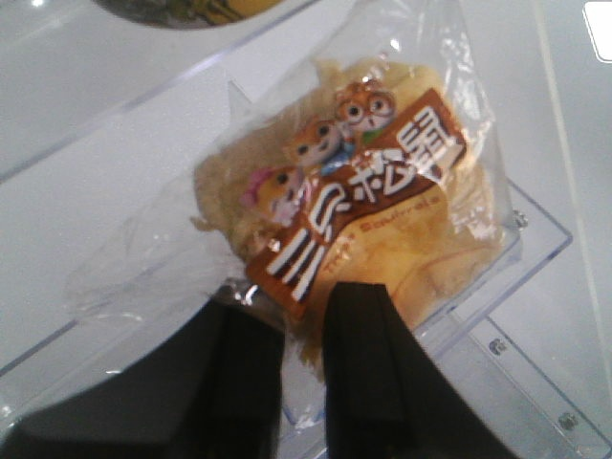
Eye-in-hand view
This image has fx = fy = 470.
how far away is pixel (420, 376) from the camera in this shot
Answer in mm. Maybe 83 mm.
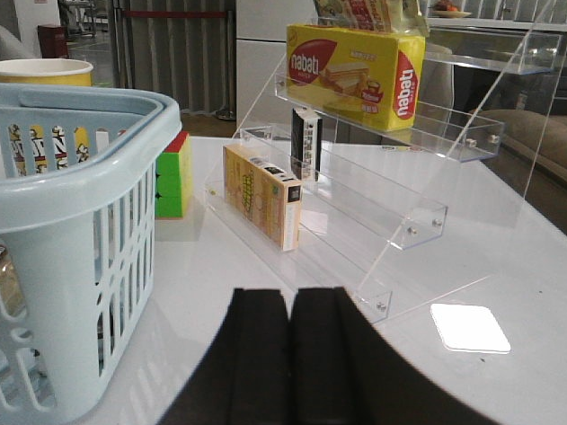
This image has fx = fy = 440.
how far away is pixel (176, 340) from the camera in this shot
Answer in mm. Maybe 379 mm.
